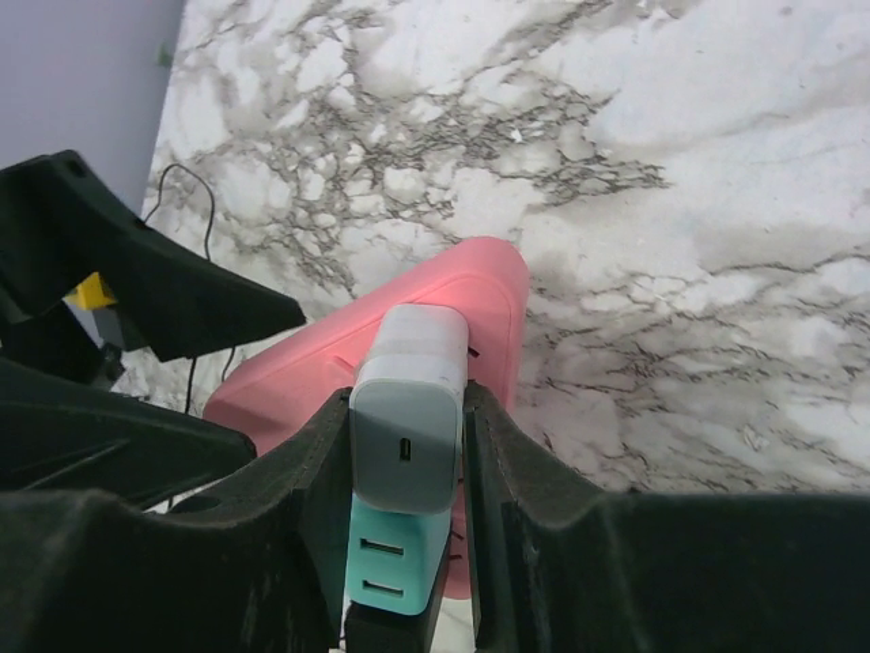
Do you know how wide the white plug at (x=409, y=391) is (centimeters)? 2.7 centimetres
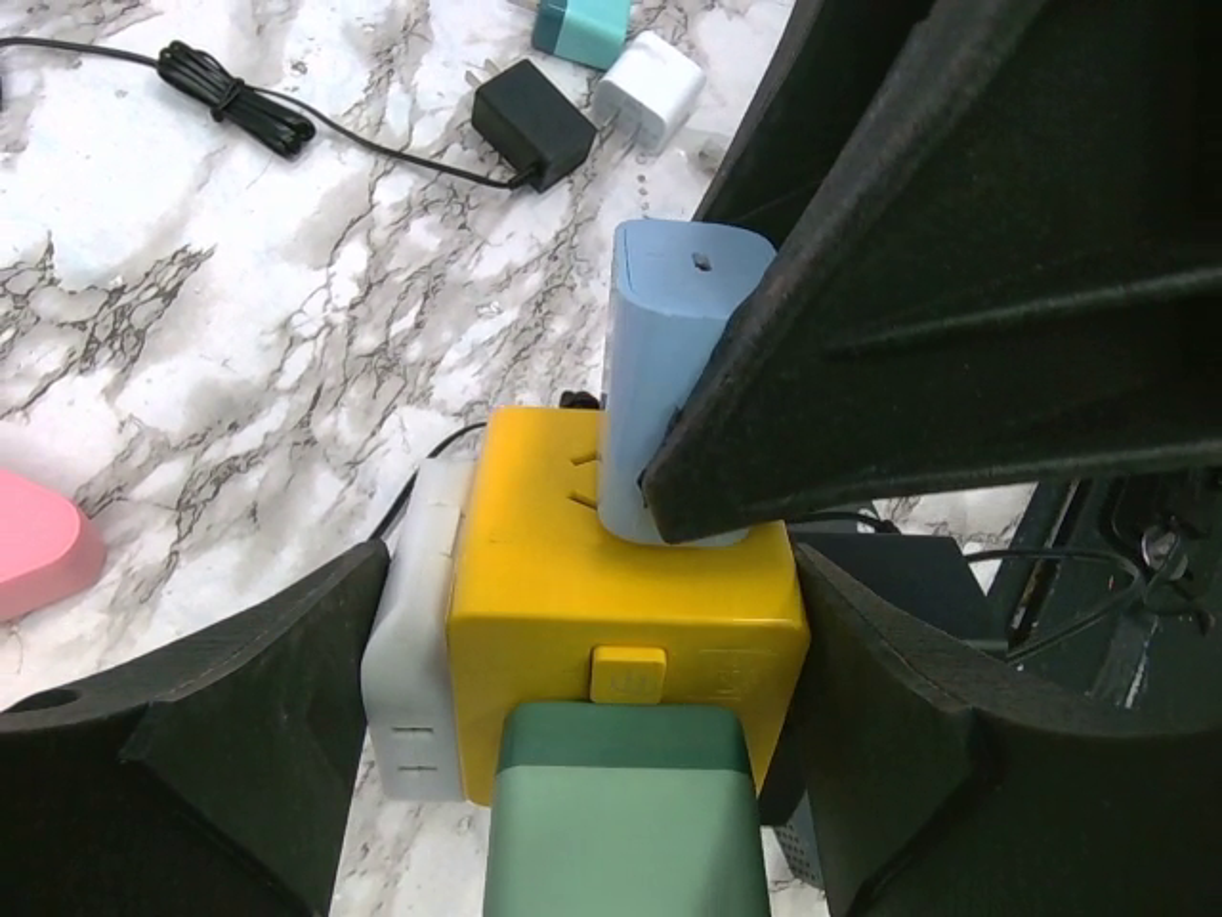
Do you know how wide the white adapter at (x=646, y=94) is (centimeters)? 4.3 centimetres
